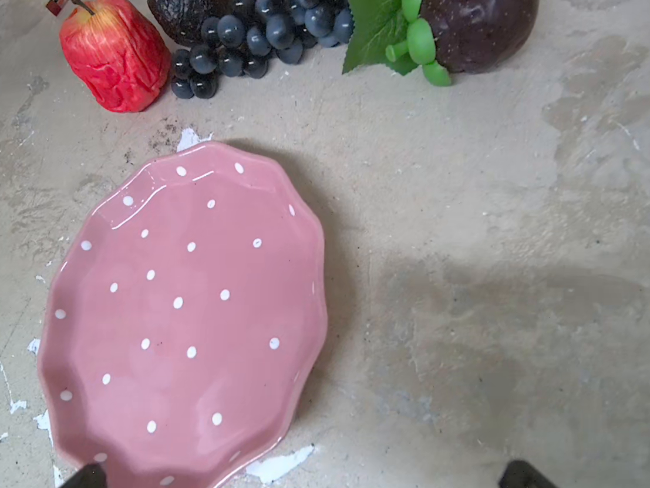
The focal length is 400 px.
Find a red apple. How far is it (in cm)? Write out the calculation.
Location: (112, 43)
Endpoints: (79, 76), (147, 20)
Span in pixels = √((147 − 79)² + (76 − 20)²) = 88 px
Physical span ≈ 6.3 cm
Depth = focal length × physical span / span in pixels = 400 × 6.3 / 88 = 28.6 cm
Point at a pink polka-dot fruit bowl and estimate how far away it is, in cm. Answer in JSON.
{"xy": [182, 340], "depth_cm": 23.7}
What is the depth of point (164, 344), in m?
0.241
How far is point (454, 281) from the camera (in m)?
0.201
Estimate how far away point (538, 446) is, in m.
0.169
